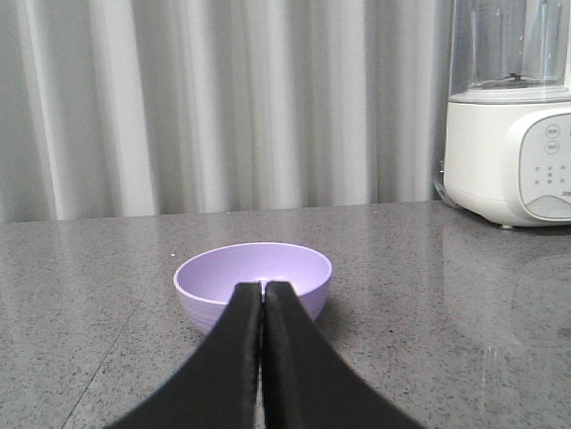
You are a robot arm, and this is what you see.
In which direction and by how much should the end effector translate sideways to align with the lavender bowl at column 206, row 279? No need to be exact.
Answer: Left 0.05 m.
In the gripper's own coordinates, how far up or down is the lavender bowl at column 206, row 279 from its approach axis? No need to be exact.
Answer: Down 0.17 m.
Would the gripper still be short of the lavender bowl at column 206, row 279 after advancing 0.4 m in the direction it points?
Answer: No.
